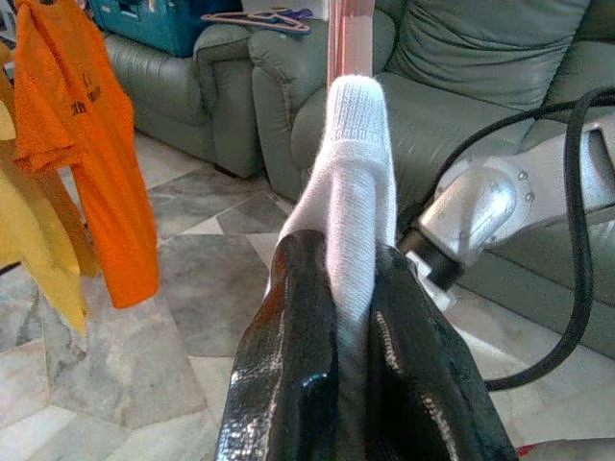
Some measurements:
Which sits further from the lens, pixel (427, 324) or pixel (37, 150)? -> Pixel (37, 150)
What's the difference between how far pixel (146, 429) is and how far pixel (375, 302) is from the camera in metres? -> Approx. 0.777 metres
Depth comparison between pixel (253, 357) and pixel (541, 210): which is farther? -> Pixel (541, 210)
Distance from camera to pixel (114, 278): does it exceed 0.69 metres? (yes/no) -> Yes
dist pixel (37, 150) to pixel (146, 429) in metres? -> Approx. 0.619 metres
